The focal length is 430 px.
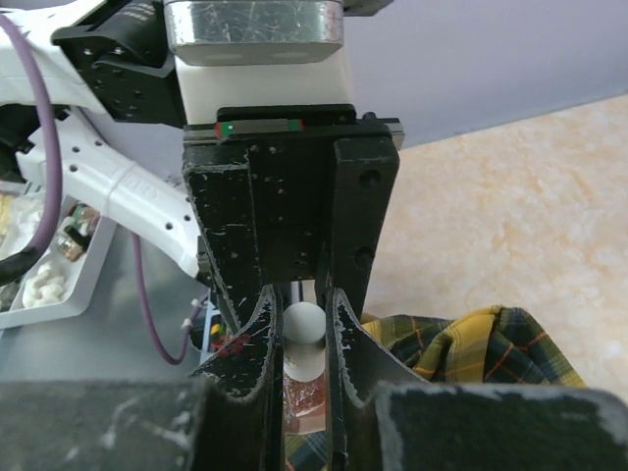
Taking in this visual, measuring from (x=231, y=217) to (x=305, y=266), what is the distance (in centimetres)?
5.7

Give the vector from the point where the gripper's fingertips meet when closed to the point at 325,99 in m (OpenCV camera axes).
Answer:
(0.005, -0.070, 0.002)

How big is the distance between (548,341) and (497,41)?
1.465ft

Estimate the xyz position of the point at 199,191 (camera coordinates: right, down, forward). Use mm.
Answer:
(-37, -14, 138)

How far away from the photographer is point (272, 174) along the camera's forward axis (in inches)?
6.07

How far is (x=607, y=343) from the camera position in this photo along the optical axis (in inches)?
16.12

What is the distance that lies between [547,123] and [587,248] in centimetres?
23.1

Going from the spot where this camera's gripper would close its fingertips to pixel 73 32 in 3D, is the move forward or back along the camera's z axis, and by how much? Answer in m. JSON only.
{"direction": "forward", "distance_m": 0.086}

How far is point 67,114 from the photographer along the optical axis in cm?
39.9

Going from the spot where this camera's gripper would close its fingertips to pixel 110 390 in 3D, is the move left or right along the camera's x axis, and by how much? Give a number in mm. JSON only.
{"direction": "left", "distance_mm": 16}

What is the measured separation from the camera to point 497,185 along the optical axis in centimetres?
57.0

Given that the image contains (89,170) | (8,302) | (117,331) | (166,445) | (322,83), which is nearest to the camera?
(166,445)

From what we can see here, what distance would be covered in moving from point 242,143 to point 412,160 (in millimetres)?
539

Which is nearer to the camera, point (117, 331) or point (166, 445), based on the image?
point (166, 445)

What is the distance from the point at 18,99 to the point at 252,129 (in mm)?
279

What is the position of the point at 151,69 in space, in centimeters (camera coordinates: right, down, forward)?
(-8.4, -8.7, 22.2)

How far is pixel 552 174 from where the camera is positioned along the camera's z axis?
1.828 ft

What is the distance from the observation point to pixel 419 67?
635 mm

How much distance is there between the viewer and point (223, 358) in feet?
0.282

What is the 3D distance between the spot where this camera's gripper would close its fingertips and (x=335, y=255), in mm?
20

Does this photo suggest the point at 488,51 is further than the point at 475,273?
Yes

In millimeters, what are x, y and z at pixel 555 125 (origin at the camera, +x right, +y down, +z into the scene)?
(353, -161, 609)

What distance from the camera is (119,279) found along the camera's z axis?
0.651 meters

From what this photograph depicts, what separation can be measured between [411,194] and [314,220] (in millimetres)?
451

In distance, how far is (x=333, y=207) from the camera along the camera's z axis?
5.88 inches

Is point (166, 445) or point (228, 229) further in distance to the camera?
point (228, 229)

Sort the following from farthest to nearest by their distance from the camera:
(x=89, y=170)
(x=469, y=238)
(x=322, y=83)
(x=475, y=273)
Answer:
(x=469, y=238) → (x=475, y=273) → (x=89, y=170) → (x=322, y=83)
